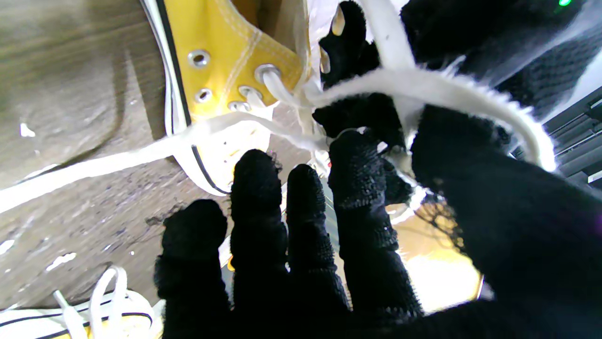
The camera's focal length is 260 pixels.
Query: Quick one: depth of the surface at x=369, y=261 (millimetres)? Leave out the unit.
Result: 96
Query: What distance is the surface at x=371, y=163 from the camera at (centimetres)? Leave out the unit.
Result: 9.4
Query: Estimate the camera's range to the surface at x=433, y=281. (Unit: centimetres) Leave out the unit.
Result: 59.7
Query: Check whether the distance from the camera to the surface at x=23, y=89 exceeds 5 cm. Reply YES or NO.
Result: YES.
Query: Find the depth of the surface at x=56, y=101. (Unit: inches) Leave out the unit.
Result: 4.3
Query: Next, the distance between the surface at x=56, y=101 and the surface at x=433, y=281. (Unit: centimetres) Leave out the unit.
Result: 70.3
